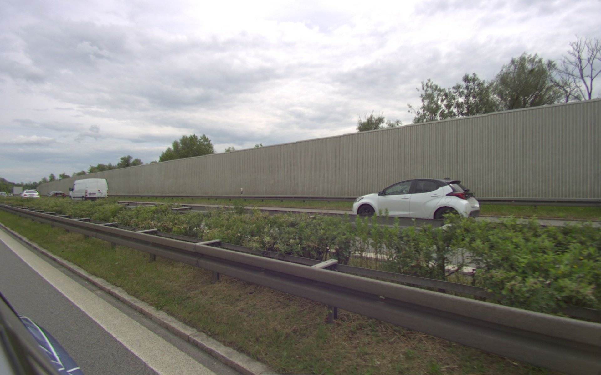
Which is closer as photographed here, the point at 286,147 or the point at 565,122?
the point at 565,122

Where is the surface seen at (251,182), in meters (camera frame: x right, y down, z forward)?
(-3.65, -0.36, 25.96)

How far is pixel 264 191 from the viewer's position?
24984 mm

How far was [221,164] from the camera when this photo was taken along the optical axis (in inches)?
1136

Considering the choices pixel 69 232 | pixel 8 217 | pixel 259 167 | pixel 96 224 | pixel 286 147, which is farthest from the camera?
pixel 259 167

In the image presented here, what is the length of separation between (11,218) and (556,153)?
25.2 meters

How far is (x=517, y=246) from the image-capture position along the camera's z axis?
242 cm

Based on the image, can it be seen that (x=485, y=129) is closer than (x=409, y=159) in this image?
Yes

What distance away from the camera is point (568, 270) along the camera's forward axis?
1766 mm

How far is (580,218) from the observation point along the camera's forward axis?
2660mm

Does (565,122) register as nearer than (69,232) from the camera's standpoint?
No

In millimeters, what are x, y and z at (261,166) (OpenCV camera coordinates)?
(-2765, -1597, 25095)

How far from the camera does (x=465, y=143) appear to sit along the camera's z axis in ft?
50.0

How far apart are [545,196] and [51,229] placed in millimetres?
14515

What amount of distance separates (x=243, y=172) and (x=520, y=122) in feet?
63.4

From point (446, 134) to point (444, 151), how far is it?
84 cm

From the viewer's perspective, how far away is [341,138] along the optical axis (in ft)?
65.4

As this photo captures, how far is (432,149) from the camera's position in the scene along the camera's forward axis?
16.2 metres

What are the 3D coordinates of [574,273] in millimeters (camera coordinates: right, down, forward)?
(1845, 563, 2068)

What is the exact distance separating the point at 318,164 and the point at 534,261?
1916 centimetres

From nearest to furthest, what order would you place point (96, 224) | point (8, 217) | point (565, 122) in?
point (96, 224) < point (565, 122) < point (8, 217)

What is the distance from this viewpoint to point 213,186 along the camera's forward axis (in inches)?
1175

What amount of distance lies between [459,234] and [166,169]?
123 ft
